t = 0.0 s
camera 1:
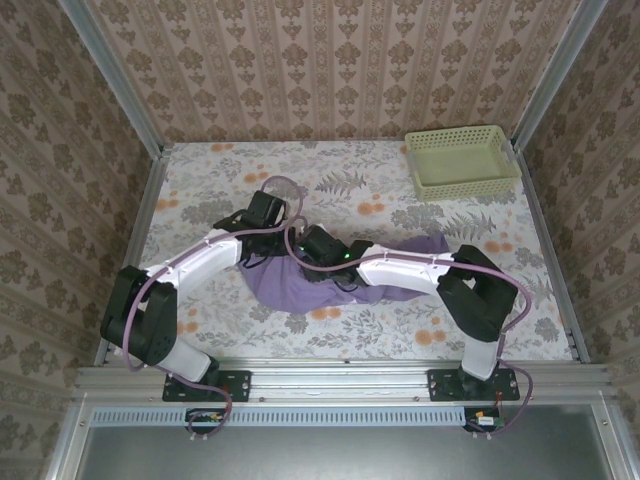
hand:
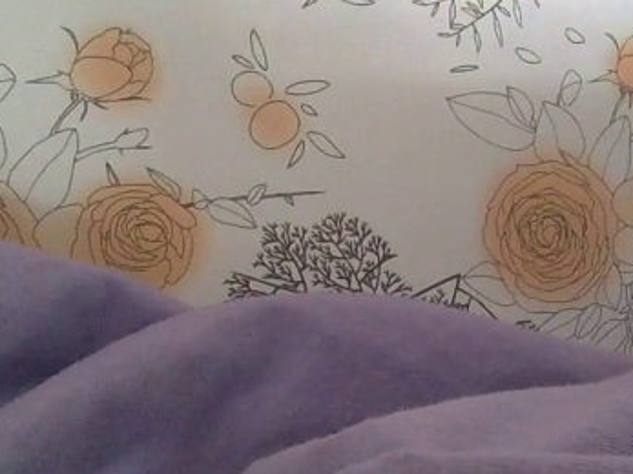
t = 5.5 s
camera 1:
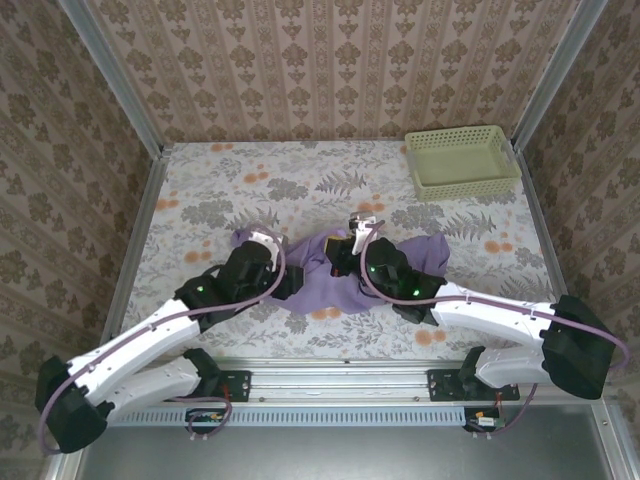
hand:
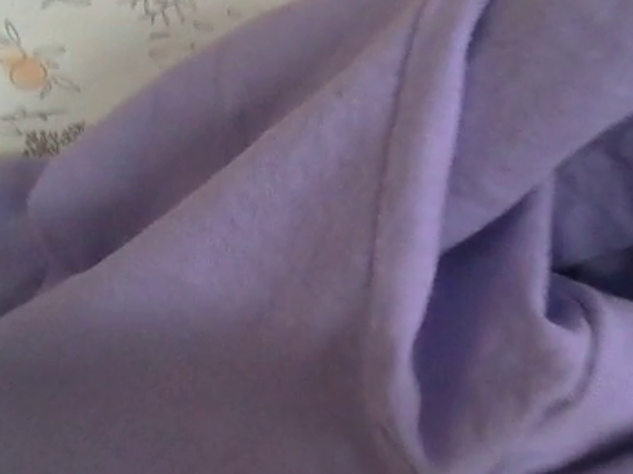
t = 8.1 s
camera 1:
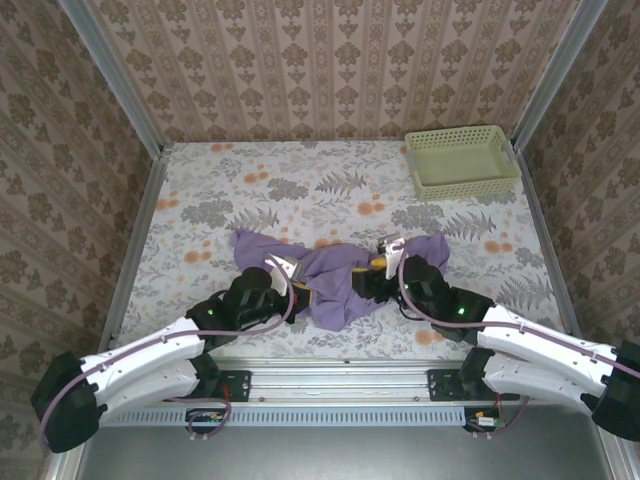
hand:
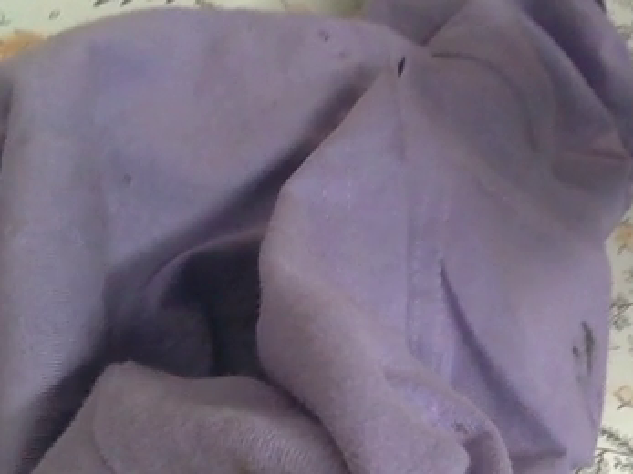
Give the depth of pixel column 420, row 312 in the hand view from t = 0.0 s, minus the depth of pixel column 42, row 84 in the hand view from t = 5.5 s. -0.11 metres
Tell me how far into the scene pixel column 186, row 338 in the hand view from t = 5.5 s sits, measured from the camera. 0.14 metres
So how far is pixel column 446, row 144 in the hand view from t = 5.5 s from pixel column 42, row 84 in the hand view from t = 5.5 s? 0.21 metres
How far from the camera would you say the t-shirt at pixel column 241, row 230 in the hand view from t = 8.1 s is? 0.19 metres
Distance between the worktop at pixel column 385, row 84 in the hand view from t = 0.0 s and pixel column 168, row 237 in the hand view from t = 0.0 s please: 0.07 metres
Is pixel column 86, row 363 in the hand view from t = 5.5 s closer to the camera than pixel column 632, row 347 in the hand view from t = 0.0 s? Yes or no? Yes
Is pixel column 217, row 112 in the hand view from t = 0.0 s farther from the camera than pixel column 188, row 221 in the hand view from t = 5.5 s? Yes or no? Yes
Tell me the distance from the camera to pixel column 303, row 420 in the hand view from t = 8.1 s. 0.09 metres
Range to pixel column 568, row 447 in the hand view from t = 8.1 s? 0.17 metres
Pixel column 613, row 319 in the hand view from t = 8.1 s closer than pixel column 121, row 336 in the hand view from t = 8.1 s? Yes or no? No
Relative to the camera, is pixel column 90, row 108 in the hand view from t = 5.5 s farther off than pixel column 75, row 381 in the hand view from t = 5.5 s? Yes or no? Yes
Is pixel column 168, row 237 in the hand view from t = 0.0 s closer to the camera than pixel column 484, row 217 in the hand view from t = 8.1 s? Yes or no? Yes
